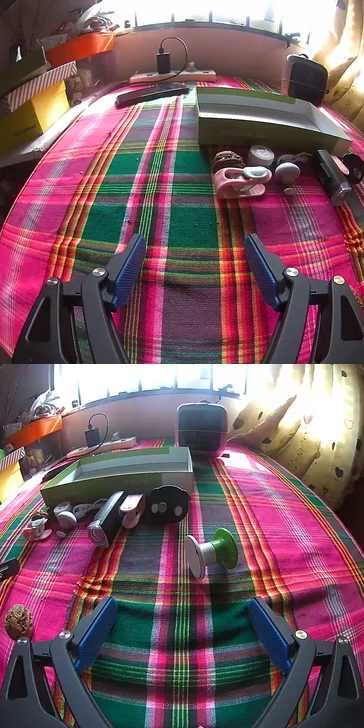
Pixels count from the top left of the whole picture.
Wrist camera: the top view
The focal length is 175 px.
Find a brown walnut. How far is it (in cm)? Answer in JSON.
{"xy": [227, 159], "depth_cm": 15.0}
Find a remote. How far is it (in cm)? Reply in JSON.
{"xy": [152, 93], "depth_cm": 31.8}
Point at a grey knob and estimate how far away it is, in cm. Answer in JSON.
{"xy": [286, 171], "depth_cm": 14.9}
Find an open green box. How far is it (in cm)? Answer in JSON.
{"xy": [262, 124], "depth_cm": 17.5}
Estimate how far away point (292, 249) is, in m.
0.117
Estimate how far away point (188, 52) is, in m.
0.488
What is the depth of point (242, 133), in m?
0.185
